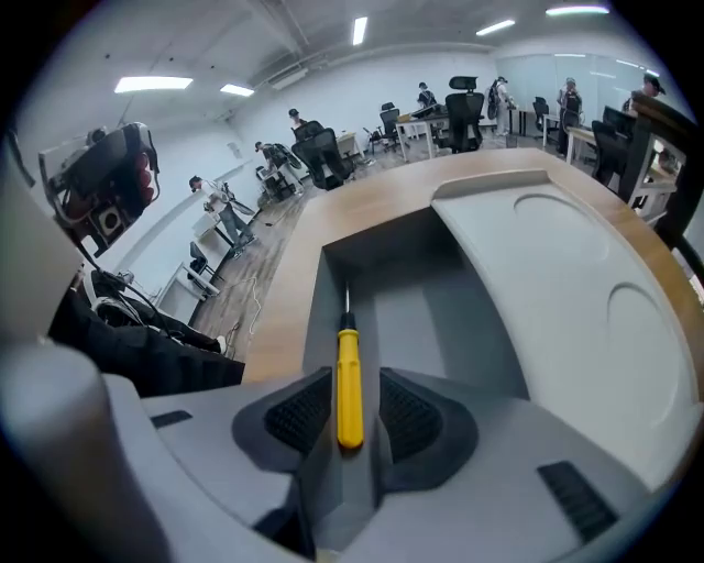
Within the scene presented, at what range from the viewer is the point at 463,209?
0.372 feet

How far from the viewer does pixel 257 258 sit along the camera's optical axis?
2.294 meters

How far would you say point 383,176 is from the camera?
0.408m

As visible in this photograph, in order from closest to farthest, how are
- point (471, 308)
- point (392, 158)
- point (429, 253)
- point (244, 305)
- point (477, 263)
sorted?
point (477, 263) < point (471, 308) < point (429, 253) < point (244, 305) < point (392, 158)

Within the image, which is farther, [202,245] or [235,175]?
[235,175]

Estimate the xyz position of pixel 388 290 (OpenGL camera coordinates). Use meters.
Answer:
(0.039, -0.005, -0.180)

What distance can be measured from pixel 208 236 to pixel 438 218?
381.0cm

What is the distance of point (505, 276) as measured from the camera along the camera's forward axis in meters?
0.073

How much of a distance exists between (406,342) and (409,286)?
60 millimetres

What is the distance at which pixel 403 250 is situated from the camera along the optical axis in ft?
0.586

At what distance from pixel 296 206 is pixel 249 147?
3.283 meters

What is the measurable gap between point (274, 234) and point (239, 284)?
104.8 centimetres

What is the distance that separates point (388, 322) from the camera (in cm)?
16.1

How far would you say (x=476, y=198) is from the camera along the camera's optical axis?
4.52 inches

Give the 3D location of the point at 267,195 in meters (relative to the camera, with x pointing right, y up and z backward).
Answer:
(-2.490, 2.659, -4.213)

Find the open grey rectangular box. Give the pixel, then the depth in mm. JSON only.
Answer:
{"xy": [321, 308], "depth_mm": 150}

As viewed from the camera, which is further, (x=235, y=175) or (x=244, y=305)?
(x=235, y=175)

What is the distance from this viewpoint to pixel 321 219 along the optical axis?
1.202 feet
